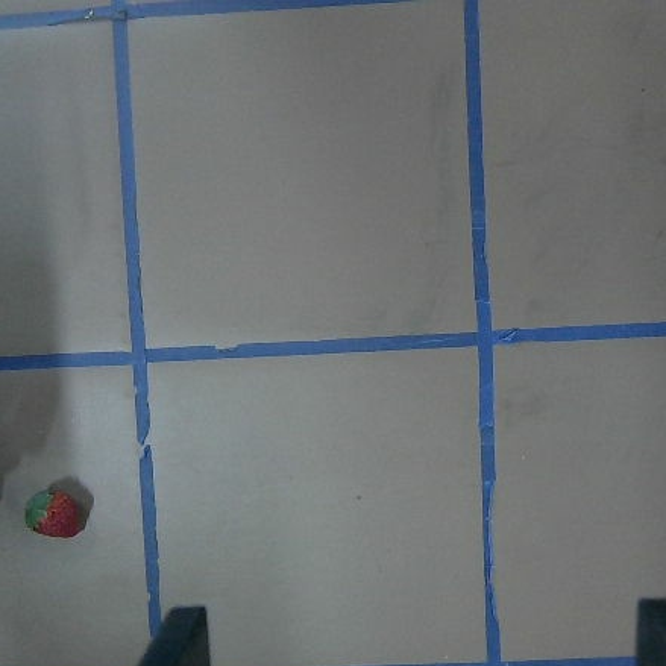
Query: Looking at the image, is the red strawberry situated on the gripper's left or right?
Result: Left!
Query: What is the projected distance from the fingertips to the red strawberry along the approach direction, in inches?
Result: 12.1in more.
